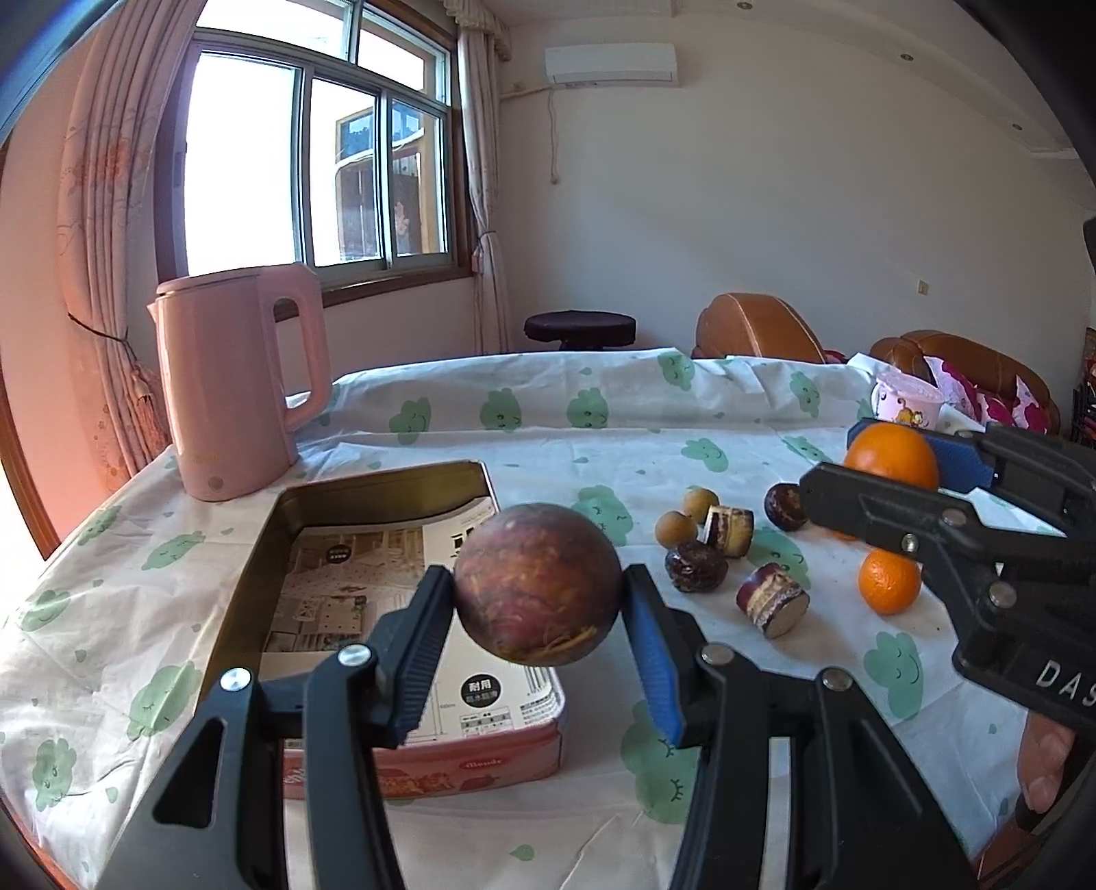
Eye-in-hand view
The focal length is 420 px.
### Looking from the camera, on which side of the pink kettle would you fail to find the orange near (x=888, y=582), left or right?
left

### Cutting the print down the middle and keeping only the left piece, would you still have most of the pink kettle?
yes

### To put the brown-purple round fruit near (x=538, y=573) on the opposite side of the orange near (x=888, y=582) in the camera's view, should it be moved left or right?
right

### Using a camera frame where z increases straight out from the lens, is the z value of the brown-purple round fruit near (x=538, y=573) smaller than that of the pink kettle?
yes

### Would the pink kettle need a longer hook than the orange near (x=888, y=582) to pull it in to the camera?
yes

